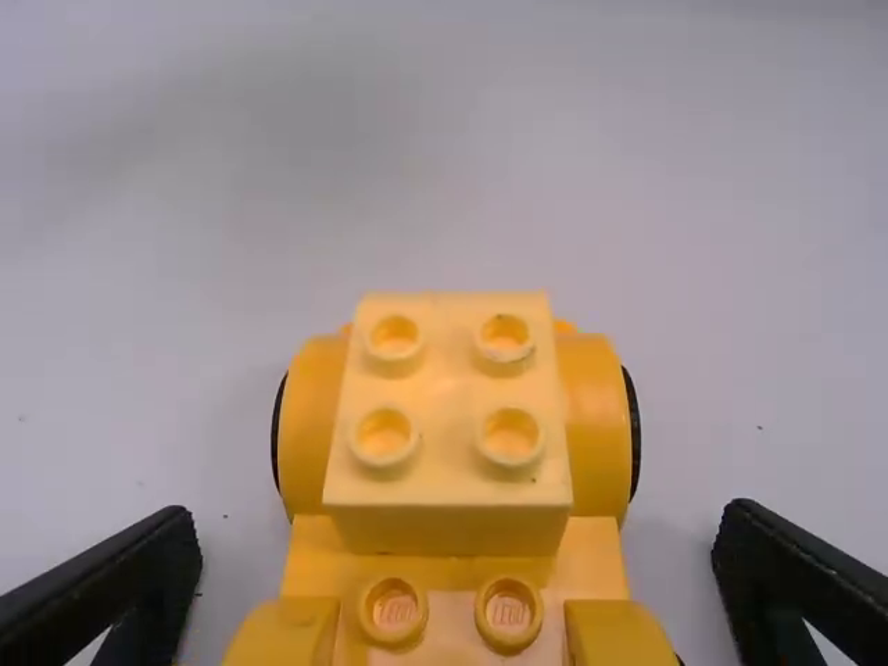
Relative to the gripper, the yellow block at pixel x=587, y=569 is on the right.
